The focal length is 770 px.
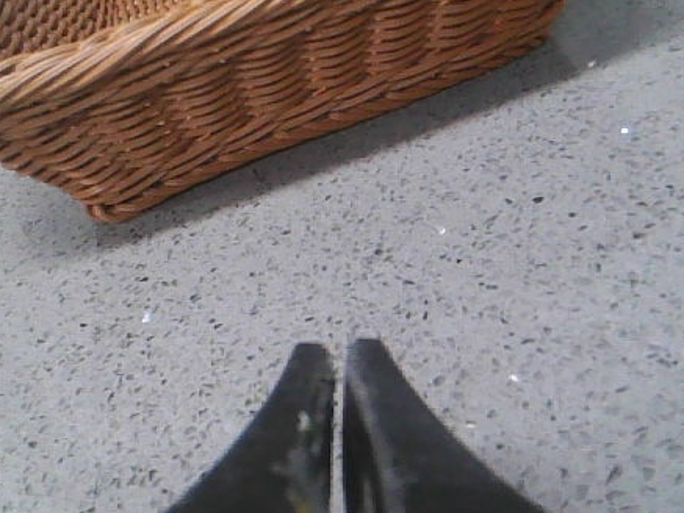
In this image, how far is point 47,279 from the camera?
0.250 meters

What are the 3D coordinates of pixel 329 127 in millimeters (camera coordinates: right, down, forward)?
(-4, -44, 262)

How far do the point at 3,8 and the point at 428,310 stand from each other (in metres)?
0.233

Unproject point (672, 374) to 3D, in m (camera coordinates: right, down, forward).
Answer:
(0.065, 0.023, 0.156)

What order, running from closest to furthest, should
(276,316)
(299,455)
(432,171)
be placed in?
(299,455), (276,316), (432,171)

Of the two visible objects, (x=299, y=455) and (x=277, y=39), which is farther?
(x=277, y=39)

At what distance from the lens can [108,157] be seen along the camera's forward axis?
0.240 metres

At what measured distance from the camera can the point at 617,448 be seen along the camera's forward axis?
14.8 cm

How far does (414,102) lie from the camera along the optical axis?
0.267 m

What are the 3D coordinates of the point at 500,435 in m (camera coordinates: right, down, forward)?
(0.031, 0.036, 0.157)

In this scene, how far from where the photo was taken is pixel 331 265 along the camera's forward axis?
0.213 meters

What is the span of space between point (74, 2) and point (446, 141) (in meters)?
0.239

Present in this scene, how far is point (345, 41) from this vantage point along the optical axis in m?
0.230

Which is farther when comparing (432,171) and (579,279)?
(432,171)

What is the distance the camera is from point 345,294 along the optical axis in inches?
7.95

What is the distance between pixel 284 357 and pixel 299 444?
0.359ft

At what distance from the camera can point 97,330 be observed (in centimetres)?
22.1

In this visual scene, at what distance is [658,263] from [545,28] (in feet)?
0.381

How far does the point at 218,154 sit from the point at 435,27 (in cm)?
8.2

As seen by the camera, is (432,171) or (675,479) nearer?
(675,479)

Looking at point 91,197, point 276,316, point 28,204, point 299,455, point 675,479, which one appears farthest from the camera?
point 28,204

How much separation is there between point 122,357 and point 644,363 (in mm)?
130

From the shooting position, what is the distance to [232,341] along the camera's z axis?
201 millimetres
